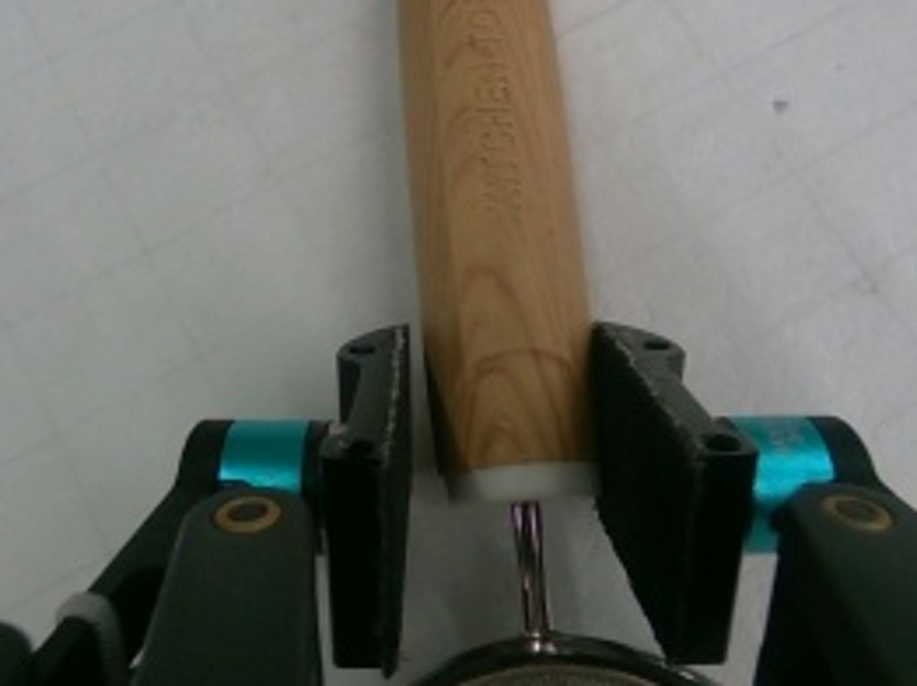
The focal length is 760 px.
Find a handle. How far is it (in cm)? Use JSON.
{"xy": [502, 295], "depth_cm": 8.6}
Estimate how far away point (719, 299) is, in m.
0.116
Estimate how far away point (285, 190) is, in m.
0.121
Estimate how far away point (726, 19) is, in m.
0.126
